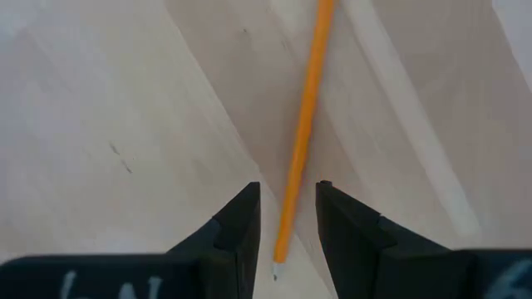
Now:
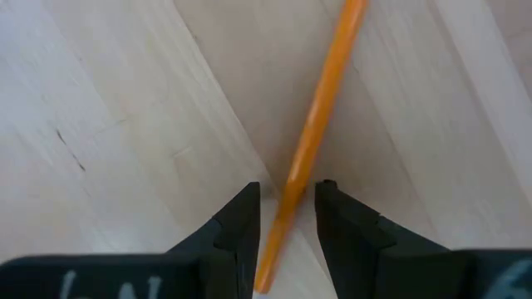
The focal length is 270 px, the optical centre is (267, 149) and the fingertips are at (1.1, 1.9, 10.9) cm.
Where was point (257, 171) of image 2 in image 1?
[254, 174]
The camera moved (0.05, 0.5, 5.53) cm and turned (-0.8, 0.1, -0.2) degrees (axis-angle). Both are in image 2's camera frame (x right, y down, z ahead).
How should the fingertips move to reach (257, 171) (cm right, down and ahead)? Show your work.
In image 1: (254, 174)
Lens distortion: small
Without the rotation = (254, 174) rotated by (0.8, -0.1, 0.2) degrees = (253, 170)
Parallax in x = 253 − 257 = -4 px, too small to triangulate
Depth ≈ 10.8 cm
Right of the camera = (x − centre x) × depth ÷ focal length = (257 − 267) × 10.8 ÷ 270 = -0.4 cm
Down from the camera = (y − centre y) × depth ÷ focal length = (171 − 149) × 10.8 ÷ 270 = 0.9 cm
From the fingertips = (right, down, depth) − fingertips = (-0.4, 0.9, 10.8) − (1.1, 1.9, 10.9) = (-1.5, -1.0, -0.1) cm
Is that point where the fingertips would close? yes
